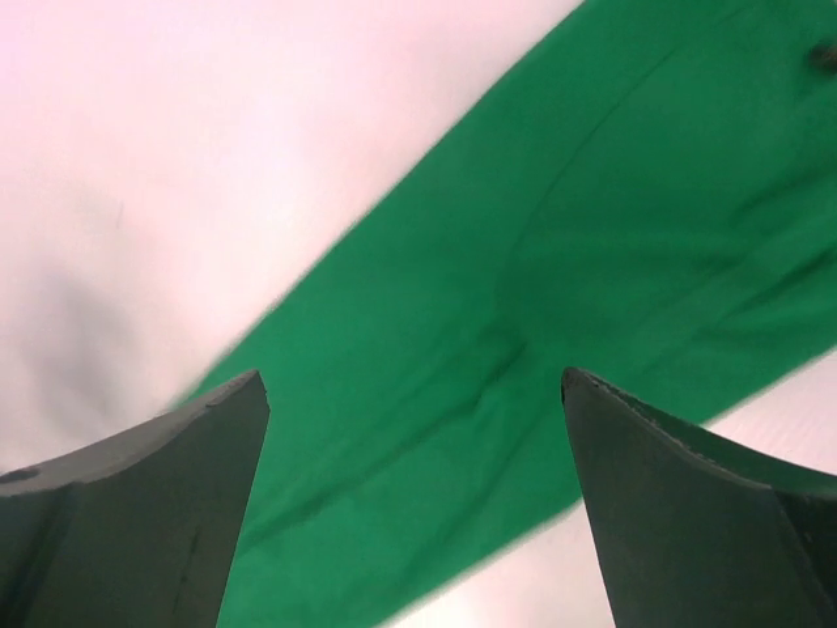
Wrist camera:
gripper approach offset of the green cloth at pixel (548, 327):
10.9 cm
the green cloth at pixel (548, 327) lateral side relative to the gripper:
right
